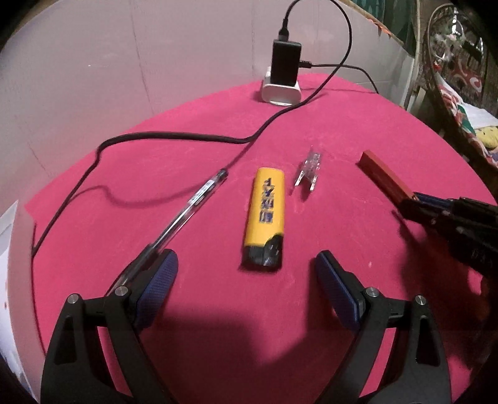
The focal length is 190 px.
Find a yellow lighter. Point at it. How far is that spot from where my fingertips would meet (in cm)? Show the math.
Where the fingertips would meet: pixel (246, 253), depth ≈ 13.1 cm
Yellow lighter: pixel (263, 241), depth ≈ 11.3 cm
Ahead = object depth - fingertip depth = 11.3 - 13.1 = -1.8 cm
Right of the fingertips ≈ 1.1 cm
Down from the fingertips ≈ -1.2 cm
Distance = sqrt(ahead^2 + right^2 + down^2) = sqrt((-1.8)^2 + 1.1^2 + (-1.2)^2) = 2.4 cm
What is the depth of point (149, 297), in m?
0.074
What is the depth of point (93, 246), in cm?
12.1
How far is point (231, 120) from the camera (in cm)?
22.0
